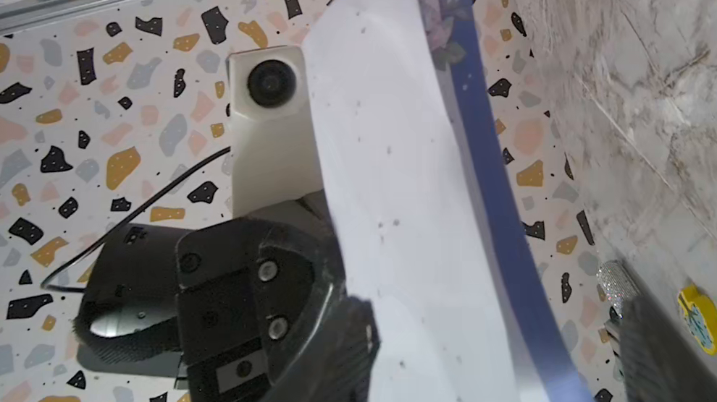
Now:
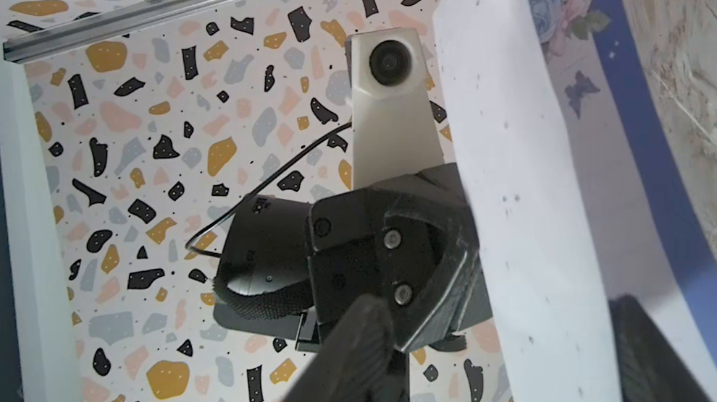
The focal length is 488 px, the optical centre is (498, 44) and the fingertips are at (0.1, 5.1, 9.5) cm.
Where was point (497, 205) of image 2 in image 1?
[370, 233]
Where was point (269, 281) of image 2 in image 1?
[141, 318]
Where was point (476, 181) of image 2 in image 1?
[347, 210]
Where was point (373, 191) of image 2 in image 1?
[248, 221]
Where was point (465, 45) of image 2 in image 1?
[342, 71]
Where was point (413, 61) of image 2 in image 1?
[297, 82]
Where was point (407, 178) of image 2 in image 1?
[288, 204]
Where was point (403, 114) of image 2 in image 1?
[287, 136]
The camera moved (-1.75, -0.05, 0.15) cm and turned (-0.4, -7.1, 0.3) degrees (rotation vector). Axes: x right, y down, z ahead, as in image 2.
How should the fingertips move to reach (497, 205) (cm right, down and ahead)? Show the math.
Match in image 1: (370, 233)
Lens distortion: small
With the camera's turn undone = (370, 233) rotated by (0.4, 7.1, -0.3) degrees = (434, 225)
Shift in x = 434 − 497 = -63 px
Pixels from centre = 434 − 498 = -64 px
Depth = (focal length × move right − pixels from centre × move ahead) ÷ shift = (488 × (-1.75) − (-64) × 0.15) ÷ (-63) = (-854 − (-9.6)) ÷ (-63) = -844.4 ÷ (-63) = 13.4 cm
Right of the camera ≈ 0.0 cm
Down from the camera ≈ 4.2 cm
Offset = (right, down, depth) − fingertips = (0.0, 4.2, 13.4) − (0.1, 5.1, 9.5) = (-0.1, -0.9, 3.9) cm
Would closing now pinch that exact spot? no
